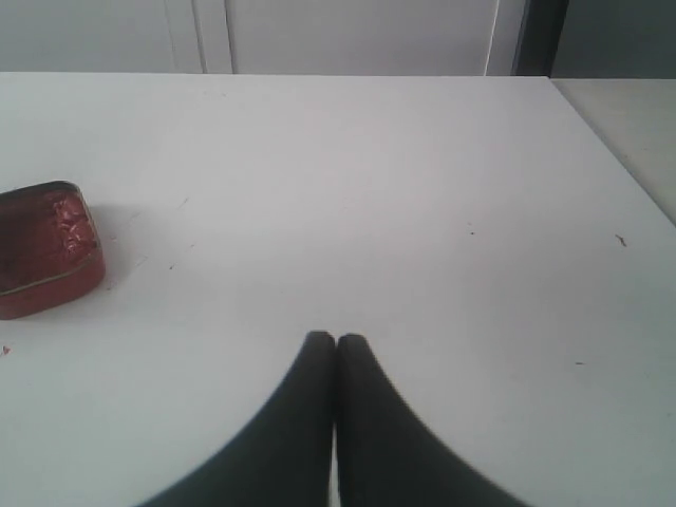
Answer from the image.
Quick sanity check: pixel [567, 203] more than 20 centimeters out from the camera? yes
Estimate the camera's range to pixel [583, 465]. 26.3 centimeters
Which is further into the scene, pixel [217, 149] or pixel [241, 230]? pixel [217, 149]
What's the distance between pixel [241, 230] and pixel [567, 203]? 27.7 centimeters
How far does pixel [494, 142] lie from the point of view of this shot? 53.7 centimeters
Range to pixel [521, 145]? 53.0 centimeters
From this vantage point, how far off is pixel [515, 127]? 56.1 centimeters
